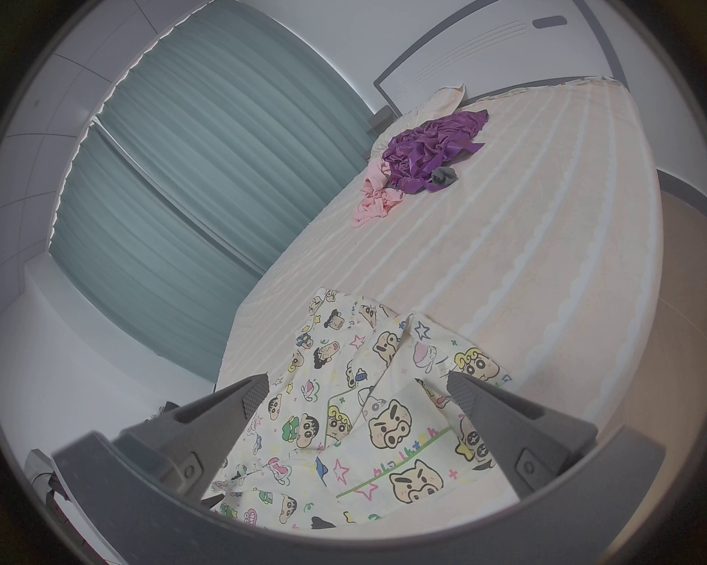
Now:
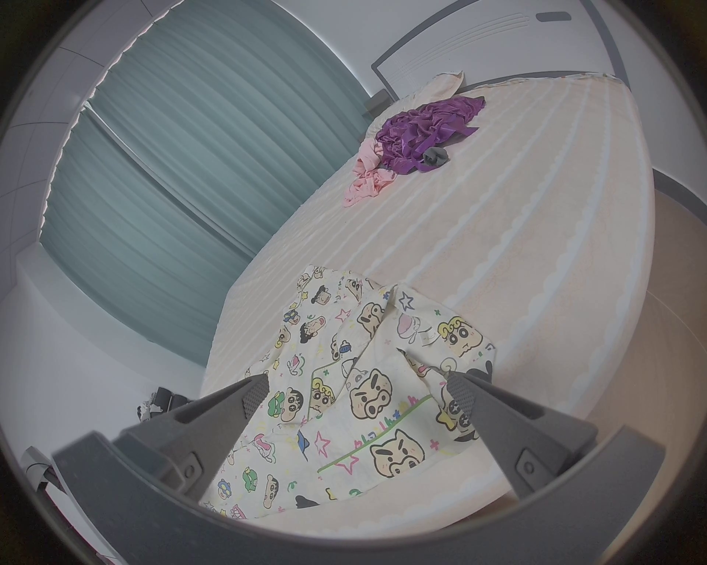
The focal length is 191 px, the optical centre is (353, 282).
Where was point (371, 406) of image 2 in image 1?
[391, 436]
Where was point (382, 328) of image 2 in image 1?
[398, 356]
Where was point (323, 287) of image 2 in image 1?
[335, 311]
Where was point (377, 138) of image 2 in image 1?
[384, 158]
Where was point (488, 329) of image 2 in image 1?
[504, 359]
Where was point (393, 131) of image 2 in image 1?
[399, 150]
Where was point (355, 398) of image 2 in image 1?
[374, 427]
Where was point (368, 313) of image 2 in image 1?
[384, 342]
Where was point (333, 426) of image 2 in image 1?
[352, 455]
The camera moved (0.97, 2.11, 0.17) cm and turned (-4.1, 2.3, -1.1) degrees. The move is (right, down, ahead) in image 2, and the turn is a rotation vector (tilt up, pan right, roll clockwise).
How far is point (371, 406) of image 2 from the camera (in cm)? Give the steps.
Match in image 1: (391, 436)
Lens distortion: too large to triangulate
Depth ≈ 16.2 cm
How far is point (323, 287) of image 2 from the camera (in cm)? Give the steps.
Match in image 1: (335, 311)
Lens distortion: small
With the camera's turn undone = (335, 311) rotated by (4.1, -2.3, 1.1) degrees = (327, 297)
Disparity in y = 297 - 287 = 10 px
Pixels from centre = 297 - 282 = 15 px
Depth = (focal length * move down - pixels from centre * move ahead) / disparity = (191 * 2.11 - 15 * 0.17) / 10 = (403.01 - 2.55) / 10 = 400.46 / 10 = 40.0 cm
